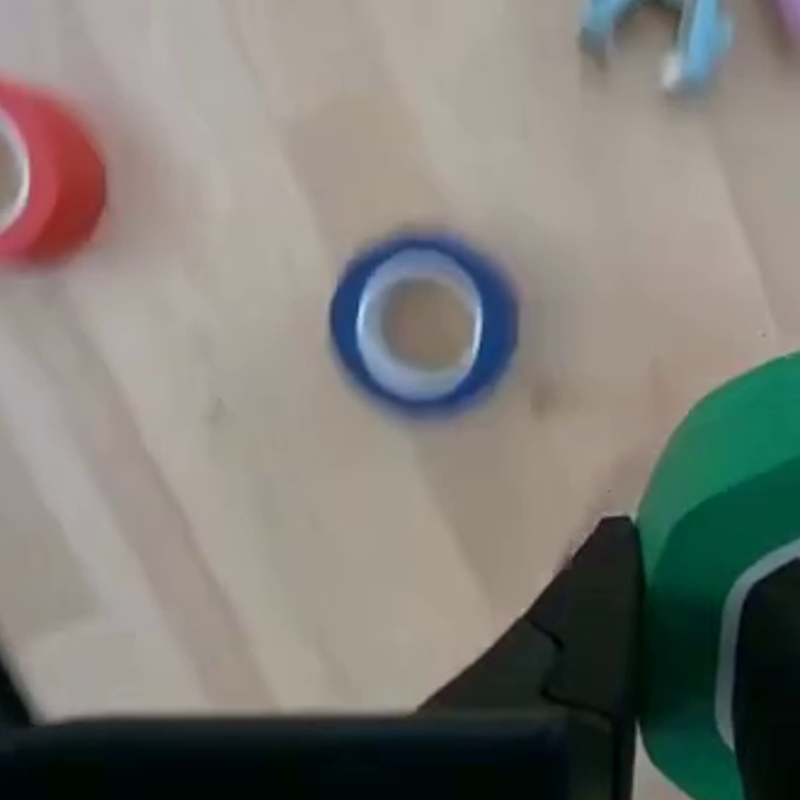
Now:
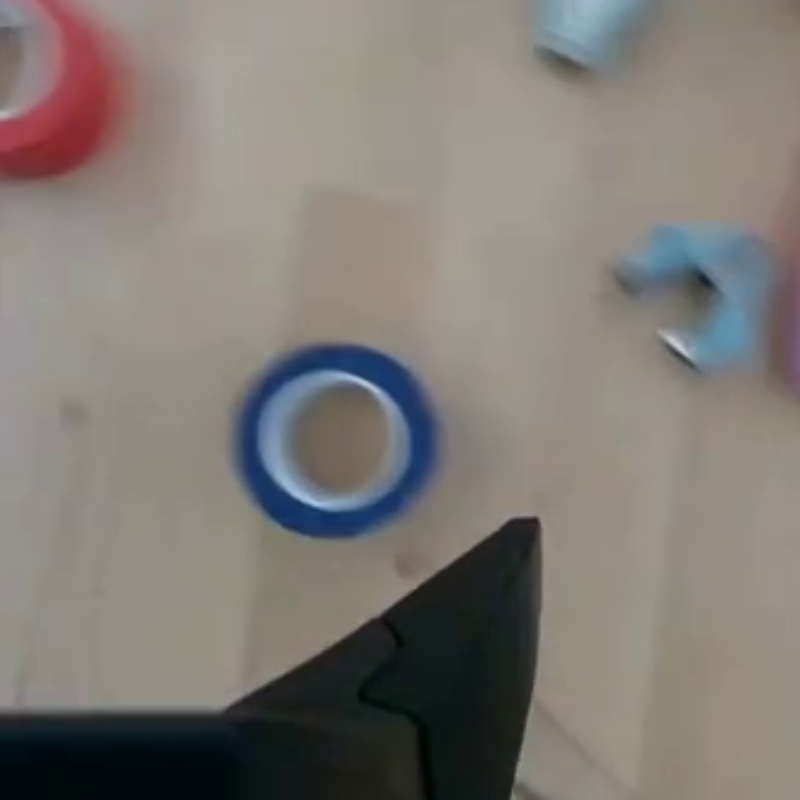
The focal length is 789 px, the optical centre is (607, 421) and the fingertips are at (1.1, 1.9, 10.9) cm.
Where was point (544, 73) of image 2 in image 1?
out of view
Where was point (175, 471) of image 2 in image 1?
[321, 421]
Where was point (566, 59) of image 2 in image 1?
out of view
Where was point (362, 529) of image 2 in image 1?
[490, 389]
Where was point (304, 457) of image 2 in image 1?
[408, 355]
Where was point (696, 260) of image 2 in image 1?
out of view
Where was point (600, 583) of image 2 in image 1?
[714, 330]
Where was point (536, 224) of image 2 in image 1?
[485, 42]
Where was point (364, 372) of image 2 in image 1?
[410, 254]
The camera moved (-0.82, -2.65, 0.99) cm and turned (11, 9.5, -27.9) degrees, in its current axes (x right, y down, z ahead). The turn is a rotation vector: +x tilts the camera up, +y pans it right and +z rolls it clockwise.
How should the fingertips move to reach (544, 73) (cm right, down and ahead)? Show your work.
Match in image 1: out of view, so can't triangulate
Estimated depth ≈ 27.9 cm
Right of the camera = (x - centre x) × depth / focal length = (544 - 607) × 27.9 / 789 = -2.2 cm
Down from the camera = (y - centre y) × depth / focal length = (73 - 421) × 27.9 / 789 = -12.3 cm
From the fingertips = (right, down, depth) - fingertips = (-2.2, -12.3, 27.9) - (1.1, 1.9, 10.9) = (-3.3, -14.2, 17.0) cm
Between the fingers? no
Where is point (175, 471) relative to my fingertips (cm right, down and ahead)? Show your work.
Match in image 1: (321, 421)
Lens distortion: small
Corrected for the turn = (321, 421) rotated by (-11, -9.5, 27.9) degrees = (166, 395)
Parallax in y = 395 - 471 = -76 px
Pixels from centre = 395 - 421 = -26 px
Depth = (focal length × move down - pixels from centre × move ahead) / parallax = (789 × (-2.65) - (-26) × 0.99) / (-76) = (-2090.85 - (-25.74)) / (-76) = -2065.11 / (-76) = 27.2 cm
Right of the camera ≈ -15.1 cm
Down from the camera ≈ 1.7 cm
From the fingertips = (right, down, depth) - fingertips = (-15.1, 1.7, 27.2) - (1.1, 1.9, 10.9) = (-16.2, -0.2, 16.3) cm
Between the fingers? no
